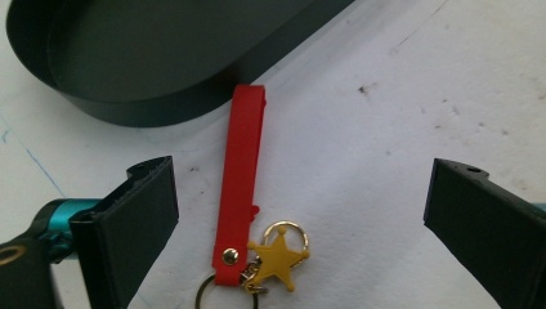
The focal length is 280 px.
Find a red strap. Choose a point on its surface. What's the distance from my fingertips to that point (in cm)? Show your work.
Where the fingertips would meet: at (296, 173), depth: about 11.4 cm
Red strap: at (237, 210), depth: about 14.3 cm
Ahead = object depth - fingertip depth = 14.3 - 11.4 = 2.9 cm
Right of the fingertips: about -2.8 cm
Down from the fingertips: about 2.1 cm
Distance = sqrt(ahead^2 + right^2 + down^2) = sqrt(2.9^2 + (-2.8)^2 + 2.1^2) = 4.5 cm
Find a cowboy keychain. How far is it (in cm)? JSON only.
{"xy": [240, 273], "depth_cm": 13.4}
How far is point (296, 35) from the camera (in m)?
0.179
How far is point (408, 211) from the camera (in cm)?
15.1
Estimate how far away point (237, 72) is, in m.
0.160
